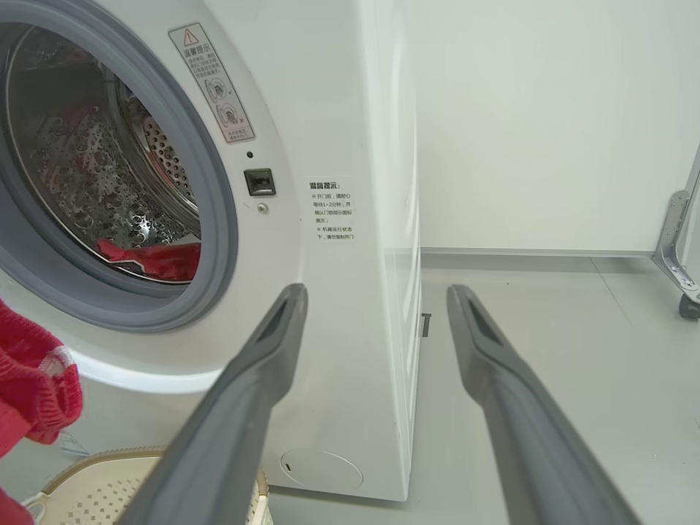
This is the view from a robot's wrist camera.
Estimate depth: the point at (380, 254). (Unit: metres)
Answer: Around 0.277 metres
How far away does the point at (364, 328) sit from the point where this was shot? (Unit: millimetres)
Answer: Around 315 millimetres
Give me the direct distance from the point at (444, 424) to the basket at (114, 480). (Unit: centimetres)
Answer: Around 48.4 centimetres
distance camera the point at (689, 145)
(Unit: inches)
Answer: Around 27.0 inches
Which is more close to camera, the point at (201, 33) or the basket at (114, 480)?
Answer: The point at (201, 33)
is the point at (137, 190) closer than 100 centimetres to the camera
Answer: Yep
